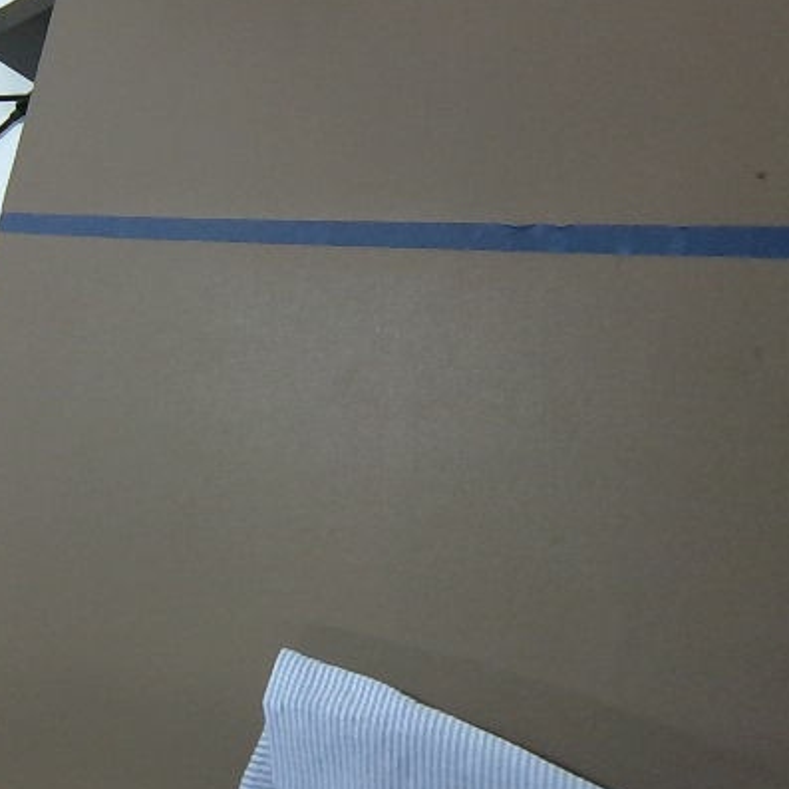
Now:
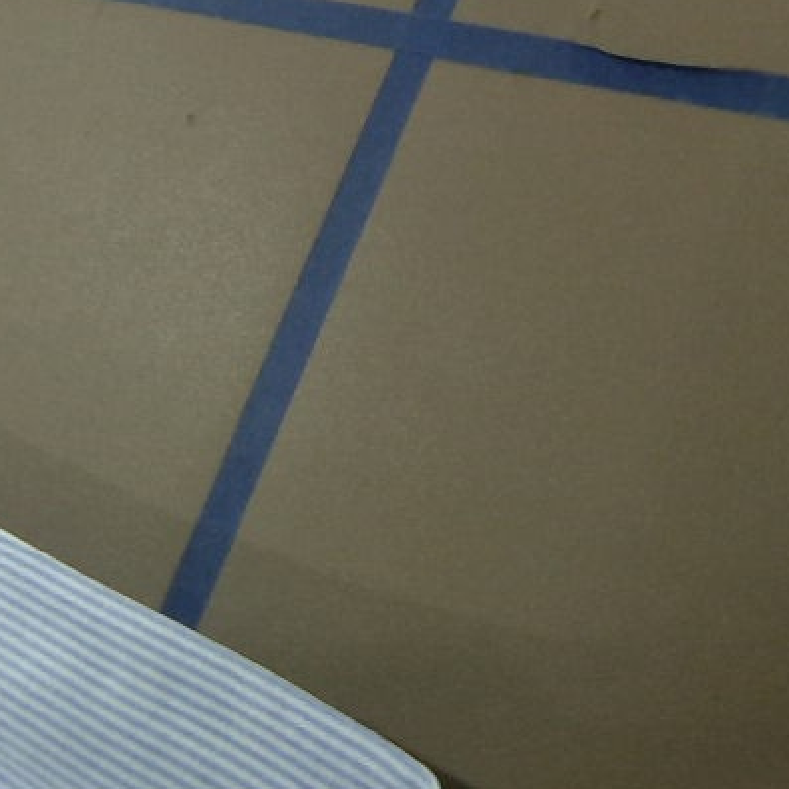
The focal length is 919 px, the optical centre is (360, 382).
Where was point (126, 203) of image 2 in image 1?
[717, 435]
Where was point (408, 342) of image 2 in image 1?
out of view
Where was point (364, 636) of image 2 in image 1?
out of view
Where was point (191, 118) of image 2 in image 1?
[758, 351]
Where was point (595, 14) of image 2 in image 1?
out of view
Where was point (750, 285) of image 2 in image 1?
out of view
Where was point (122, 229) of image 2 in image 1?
[722, 459]
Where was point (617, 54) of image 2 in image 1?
out of view
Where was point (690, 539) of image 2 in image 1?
out of view
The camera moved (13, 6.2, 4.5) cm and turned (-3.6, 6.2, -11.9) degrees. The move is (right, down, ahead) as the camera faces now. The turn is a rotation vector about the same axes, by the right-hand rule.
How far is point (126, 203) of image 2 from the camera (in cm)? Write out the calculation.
Same point in image 1: (717, 435)
Lens distortion: small
With the camera's turn undone = (717, 435) rotated by (3.6, -6.2, 11.9) degrees = (594, 436)
Parallax in x = 594 - 126 = 468 px
Pixels from centre = 594 - 360 = 234 px
Depth = (focal length * move right - pixels from centre * move ahead) / parallax = (919 * 13 - 234 * 4.5) / 468 = (11947 - 1053) / 468 = 10894 / 468 = 23.3 cm
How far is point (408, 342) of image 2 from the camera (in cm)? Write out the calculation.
Same point in image 1: out of view, so can't triangulate
Depth ~ 19.7 cm
